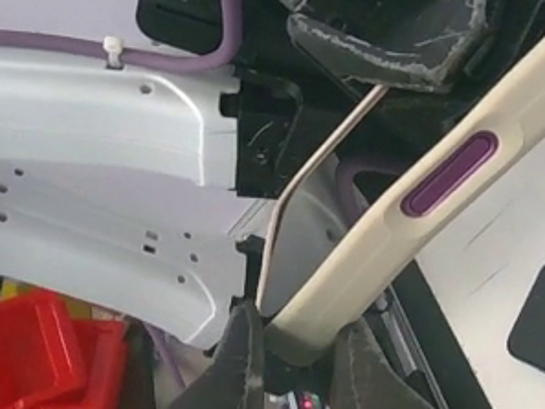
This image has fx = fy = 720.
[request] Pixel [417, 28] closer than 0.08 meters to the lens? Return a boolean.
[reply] false
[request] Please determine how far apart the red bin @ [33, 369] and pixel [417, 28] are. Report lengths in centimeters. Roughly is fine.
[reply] The Euclidean distance from the red bin @ [33, 369] to pixel [417, 28] measures 76 centimeters.
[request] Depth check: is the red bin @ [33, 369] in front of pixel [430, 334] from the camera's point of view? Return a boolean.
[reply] false
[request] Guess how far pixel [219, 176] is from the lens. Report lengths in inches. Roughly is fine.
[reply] The estimated depth of pixel [219, 176] from the camera is 14 inches.
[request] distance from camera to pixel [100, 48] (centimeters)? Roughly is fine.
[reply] Pixel [100, 48] has a depth from the camera of 34 centimeters.
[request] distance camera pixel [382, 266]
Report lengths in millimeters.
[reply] Looking through the camera, pixel [382, 266] is about 125 millimeters away.
